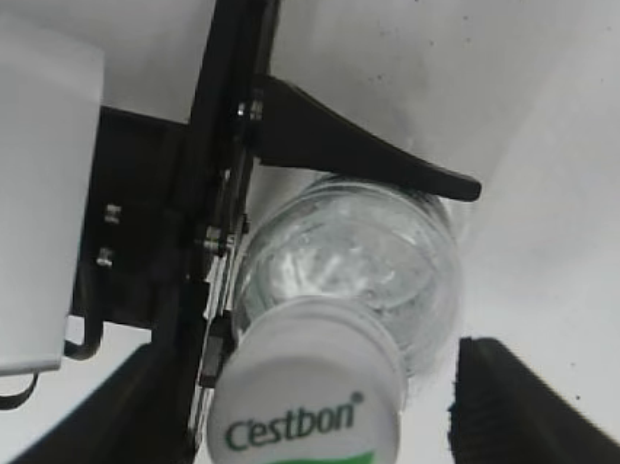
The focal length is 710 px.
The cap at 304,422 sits 0.007 m from the gripper's fingertips.
